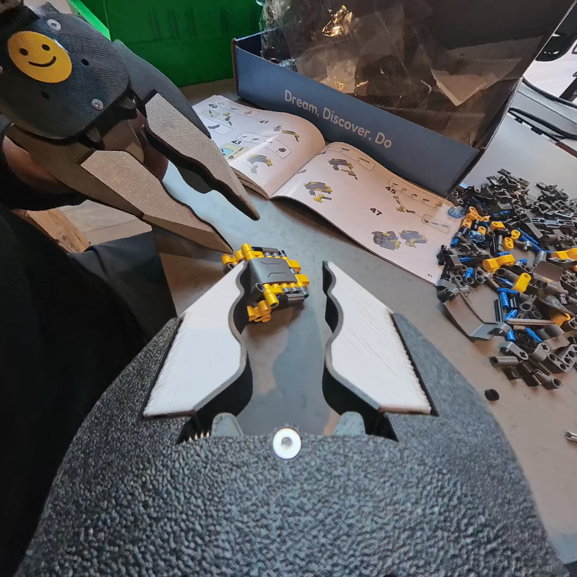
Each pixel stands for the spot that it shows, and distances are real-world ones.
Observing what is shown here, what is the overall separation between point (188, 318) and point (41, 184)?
0.207 m

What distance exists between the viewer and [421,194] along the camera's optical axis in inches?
10.95

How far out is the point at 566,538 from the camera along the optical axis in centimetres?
13.5

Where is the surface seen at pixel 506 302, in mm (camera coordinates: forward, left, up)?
(207, -186, -12)

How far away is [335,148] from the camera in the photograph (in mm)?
287

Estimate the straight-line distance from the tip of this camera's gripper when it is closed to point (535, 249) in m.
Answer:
0.267

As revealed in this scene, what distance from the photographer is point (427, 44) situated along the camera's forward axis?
0.293 m

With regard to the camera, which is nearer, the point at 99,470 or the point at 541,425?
the point at 99,470

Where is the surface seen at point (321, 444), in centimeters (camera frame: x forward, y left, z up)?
(5.1, -0.7, -3.3)

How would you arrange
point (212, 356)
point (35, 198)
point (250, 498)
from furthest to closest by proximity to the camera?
1. point (35, 198)
2. point (212, 356)
3. point (250, 498)

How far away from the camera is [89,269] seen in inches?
11.21

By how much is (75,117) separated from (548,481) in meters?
0.353

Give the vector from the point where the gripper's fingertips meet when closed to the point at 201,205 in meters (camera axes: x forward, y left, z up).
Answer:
(0.087, 0.086, 0.068)

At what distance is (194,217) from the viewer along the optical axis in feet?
0.555

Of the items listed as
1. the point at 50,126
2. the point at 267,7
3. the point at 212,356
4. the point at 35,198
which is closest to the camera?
the point at 212,356

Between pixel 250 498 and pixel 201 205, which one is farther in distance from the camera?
pixel 201 205

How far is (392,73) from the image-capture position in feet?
0.880

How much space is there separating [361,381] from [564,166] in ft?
1.641

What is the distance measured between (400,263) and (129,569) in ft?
0.776

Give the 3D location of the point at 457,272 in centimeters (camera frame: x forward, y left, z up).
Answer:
(22.2, -15.5, 1.5)

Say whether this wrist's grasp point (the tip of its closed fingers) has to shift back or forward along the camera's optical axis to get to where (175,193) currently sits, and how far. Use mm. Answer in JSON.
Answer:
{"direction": "forward", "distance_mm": 92}

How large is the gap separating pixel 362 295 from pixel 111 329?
228 mm

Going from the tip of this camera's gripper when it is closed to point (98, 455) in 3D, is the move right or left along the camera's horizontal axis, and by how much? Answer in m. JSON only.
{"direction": "left", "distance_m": 0.041}

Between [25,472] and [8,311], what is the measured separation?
0.298 feet

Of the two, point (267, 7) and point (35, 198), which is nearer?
point (35, 198)

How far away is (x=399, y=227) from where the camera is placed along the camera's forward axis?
0.248 metres

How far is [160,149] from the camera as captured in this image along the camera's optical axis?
17.0 cm
